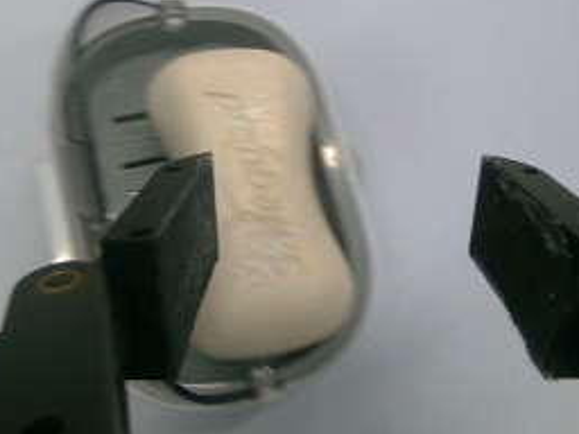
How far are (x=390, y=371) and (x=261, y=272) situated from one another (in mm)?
82

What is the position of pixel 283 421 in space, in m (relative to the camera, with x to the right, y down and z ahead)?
(-0.002, 0.075, 0.182)

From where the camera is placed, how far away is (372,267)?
18.9 centimetres

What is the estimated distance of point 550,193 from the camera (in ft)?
0.285

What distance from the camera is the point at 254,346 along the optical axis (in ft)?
0.468

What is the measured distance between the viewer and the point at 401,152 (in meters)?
0.203

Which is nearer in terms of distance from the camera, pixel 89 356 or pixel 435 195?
pixel 89 356

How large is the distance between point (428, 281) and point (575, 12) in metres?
0.150

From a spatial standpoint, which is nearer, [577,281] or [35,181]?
[577,281]

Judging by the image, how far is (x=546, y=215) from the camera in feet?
0.267

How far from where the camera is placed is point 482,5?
8.65 inches

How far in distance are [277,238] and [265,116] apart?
1.53 inches

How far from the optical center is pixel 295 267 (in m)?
0.141

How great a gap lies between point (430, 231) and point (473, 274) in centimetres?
2.4

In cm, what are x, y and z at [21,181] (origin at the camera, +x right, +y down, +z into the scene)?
(-10.1, -1.3, 19.1)

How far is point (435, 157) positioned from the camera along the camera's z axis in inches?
8.04

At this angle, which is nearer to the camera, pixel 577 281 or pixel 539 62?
pixel 577 281

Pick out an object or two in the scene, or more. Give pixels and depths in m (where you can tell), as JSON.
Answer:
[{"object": "cream soap bar", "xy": [258, 213], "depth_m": 0.140}, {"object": "clear oval dish", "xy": [78, 111]}]
